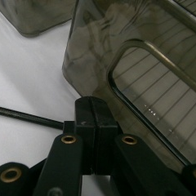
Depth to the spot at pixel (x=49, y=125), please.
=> 10.3 cm.
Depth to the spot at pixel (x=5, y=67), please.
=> 11.4 cm.
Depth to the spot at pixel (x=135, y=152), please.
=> 6.2 cm.
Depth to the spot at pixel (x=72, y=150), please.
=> 6.0 cm.
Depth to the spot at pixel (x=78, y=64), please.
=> 10.1 cm.
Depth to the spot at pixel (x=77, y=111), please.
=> 8.3 cm.
